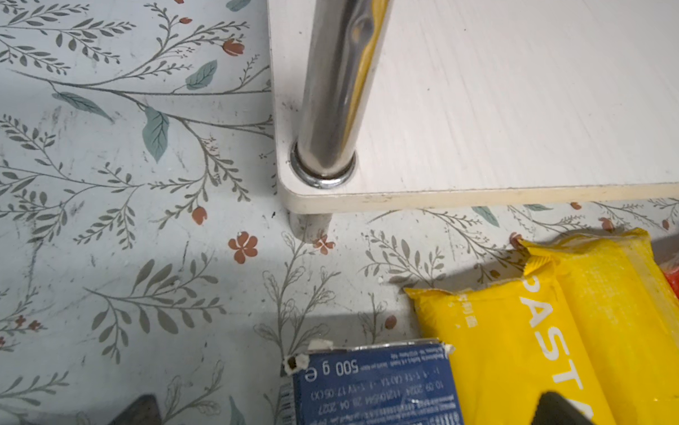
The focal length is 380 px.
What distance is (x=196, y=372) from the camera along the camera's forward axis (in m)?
0.184

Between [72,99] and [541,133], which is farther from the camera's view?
[72,99]

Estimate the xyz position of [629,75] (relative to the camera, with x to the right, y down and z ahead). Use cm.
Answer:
(18.9, -8.3, 24.0)

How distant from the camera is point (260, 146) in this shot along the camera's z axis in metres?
0.246

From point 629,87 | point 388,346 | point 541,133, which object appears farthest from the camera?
point 629,87

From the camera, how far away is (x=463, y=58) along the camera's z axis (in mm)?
220

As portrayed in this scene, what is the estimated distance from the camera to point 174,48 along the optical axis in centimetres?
26.9

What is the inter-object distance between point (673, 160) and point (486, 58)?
0.118m

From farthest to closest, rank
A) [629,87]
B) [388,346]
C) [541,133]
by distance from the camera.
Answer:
[629,87]
[541,133]
[388,346]

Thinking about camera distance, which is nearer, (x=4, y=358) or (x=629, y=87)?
(x=4, y=358)

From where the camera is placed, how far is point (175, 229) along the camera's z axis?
212mm

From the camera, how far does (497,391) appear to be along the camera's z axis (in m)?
0.177

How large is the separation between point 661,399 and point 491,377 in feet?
0.292

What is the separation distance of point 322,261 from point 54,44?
0.740 ft

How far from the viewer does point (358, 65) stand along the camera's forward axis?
116 millimetres

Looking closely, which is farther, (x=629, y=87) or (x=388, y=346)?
(x=629, y=87)

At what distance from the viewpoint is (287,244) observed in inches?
8.67

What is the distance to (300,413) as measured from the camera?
0.510 ft

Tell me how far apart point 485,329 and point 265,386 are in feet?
0.363

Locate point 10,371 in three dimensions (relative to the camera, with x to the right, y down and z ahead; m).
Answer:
(-0.145, 0.065, 0.172)

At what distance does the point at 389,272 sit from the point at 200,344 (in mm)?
107

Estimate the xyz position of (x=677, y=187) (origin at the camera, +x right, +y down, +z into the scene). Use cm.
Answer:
(19.0, -1.3, 20.9)

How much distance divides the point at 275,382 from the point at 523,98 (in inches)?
7.72
